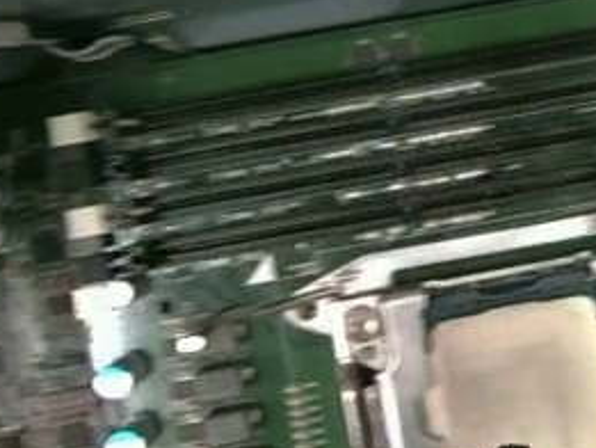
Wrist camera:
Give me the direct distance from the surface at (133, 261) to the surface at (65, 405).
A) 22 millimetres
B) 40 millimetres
B

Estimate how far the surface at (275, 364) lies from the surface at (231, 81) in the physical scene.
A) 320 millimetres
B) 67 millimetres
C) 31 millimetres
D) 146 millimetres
B

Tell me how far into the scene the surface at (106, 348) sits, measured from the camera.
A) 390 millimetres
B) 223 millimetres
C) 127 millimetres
B

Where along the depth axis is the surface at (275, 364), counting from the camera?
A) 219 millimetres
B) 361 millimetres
A

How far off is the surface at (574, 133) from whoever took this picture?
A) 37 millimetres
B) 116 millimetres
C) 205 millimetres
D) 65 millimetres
C

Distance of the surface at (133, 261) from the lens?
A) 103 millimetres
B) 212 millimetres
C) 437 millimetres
B

